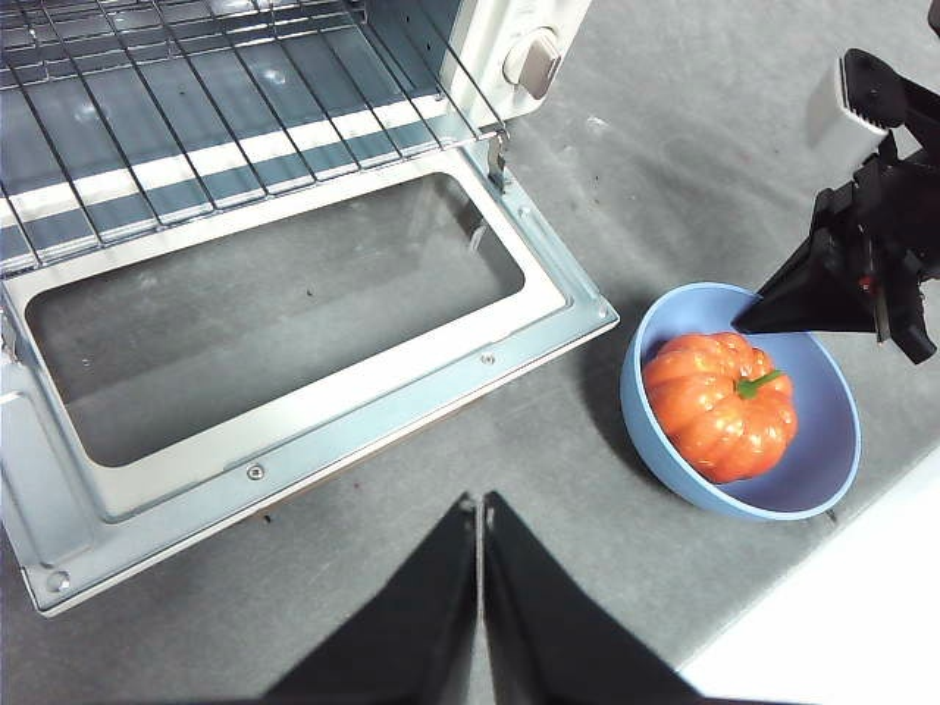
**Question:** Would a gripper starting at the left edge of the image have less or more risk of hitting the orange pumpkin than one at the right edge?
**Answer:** less

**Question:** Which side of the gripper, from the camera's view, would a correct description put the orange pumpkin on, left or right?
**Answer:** right

